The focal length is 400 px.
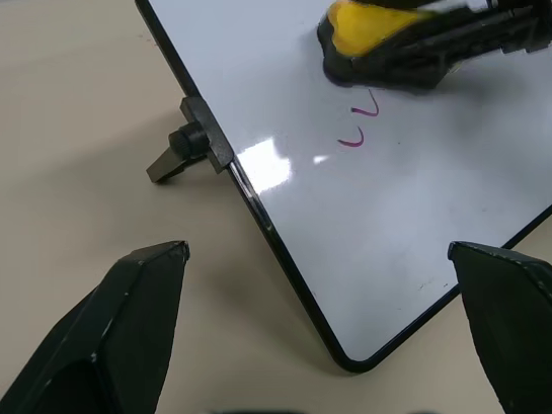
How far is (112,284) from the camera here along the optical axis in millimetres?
72

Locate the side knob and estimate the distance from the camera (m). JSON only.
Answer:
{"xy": [182, 152], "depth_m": 0.158}

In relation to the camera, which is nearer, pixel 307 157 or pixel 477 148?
pixel 307 157

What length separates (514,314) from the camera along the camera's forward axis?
7.6cm

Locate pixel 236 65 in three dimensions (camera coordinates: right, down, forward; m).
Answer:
(-0.017, -0.062, 0.178)

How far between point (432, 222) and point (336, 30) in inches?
4.04

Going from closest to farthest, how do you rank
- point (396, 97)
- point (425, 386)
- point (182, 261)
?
point (182, 261)
point (425, 386)
point (396, 97)

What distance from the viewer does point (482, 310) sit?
88 mm

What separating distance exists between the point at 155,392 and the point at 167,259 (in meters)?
0.03

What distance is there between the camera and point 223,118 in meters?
0.17

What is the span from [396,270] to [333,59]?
0.336 feet

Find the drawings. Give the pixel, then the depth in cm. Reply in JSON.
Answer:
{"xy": [362, 137], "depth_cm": 19.4}

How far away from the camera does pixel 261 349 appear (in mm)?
180

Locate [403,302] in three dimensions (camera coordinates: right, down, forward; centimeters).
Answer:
(6.0, 4.5, 18.3)

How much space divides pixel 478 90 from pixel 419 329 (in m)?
0.14

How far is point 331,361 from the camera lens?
0.18 meters

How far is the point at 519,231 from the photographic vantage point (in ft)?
0.72

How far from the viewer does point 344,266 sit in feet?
0.58
